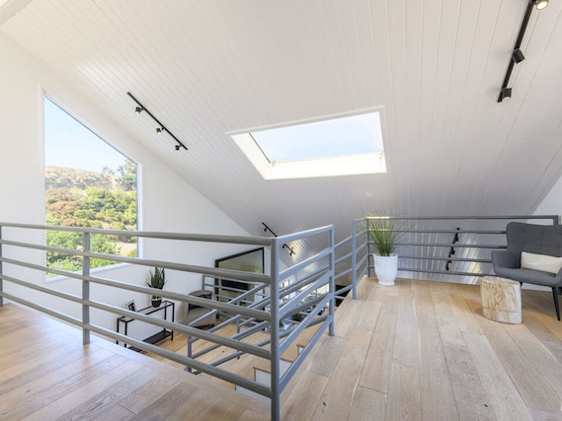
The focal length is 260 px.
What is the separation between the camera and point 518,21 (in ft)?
5.46

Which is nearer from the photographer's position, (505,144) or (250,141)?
(505,144)

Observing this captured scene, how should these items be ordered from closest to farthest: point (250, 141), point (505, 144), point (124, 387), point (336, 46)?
1. point (124, 387)
2. point (336, 46)
3. point (505, 144)
4. point (250, 141)

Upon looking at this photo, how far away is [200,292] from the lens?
482 centimetres

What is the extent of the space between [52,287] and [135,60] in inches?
109

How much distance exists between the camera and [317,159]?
4.03 meters

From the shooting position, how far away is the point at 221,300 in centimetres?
513

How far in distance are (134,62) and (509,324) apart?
4.28 meters

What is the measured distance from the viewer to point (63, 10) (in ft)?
8.25

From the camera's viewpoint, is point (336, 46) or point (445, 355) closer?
point (445, 355)

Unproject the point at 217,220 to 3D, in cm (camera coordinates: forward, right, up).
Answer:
(558, -133, -21)

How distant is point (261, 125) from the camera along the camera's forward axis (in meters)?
3.18

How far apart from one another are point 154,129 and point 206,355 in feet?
10.6

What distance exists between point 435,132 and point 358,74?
3.61ft

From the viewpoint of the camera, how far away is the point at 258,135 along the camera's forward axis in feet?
12.7

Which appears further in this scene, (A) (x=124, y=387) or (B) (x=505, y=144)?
(B) (x=505, y=144)

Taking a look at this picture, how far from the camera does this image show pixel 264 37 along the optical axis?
7.16 feet

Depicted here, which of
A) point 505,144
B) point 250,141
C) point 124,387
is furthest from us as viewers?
point 250,141

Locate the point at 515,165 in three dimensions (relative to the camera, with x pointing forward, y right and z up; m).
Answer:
(2.86, 2.71, 0.52)

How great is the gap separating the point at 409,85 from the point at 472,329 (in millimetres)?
2149

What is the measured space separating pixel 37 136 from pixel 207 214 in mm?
2758

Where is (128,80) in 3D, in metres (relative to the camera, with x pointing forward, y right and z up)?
(3.03, -1.72, 1.48)

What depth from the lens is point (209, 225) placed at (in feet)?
17.7
